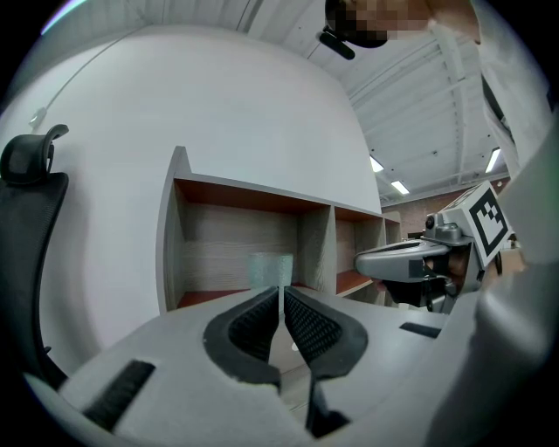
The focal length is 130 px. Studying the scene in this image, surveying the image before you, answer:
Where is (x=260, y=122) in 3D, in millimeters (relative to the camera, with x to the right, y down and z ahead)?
(-67, -345, 389)

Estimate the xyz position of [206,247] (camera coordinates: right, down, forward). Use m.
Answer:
(-0.167, 0.057, 0.274)

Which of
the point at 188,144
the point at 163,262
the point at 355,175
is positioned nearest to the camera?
the point at 163,262

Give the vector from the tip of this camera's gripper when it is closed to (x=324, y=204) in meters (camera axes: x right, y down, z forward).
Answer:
(0.089, -0.092, 0.171)

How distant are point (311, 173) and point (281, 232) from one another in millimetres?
253

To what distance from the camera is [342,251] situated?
18.90 inches

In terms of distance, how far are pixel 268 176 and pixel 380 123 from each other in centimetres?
230.2

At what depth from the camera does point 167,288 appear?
136mm

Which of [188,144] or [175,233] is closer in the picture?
[175,233]

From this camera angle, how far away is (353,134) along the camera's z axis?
71.3cm

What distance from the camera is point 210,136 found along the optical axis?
30.7cm

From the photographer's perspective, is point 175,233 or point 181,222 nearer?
point 175,233

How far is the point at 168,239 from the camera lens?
0.150 meters

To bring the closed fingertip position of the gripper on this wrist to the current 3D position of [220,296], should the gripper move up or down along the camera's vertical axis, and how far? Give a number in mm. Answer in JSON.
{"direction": "down", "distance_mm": 103}

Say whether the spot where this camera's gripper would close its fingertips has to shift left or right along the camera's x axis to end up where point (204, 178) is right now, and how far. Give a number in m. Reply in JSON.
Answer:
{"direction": "left", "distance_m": 0.117}

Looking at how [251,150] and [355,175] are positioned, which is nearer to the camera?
[251,150]

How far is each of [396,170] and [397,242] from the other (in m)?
3.359

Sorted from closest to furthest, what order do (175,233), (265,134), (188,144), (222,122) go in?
(175,233) → (188,144) → (222,122) → (265,134)

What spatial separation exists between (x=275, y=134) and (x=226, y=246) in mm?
396

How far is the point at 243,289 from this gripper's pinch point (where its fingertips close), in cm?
24.2

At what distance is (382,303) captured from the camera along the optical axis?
0.382 m

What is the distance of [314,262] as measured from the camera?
317 mm

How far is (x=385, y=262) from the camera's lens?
11.2 centimetres

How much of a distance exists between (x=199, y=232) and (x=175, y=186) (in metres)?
0.134

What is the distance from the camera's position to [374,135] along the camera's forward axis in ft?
5.521

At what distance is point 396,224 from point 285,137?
2.206 ft

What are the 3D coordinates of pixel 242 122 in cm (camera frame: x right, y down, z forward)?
(-12.2, -32.2, 35.6)
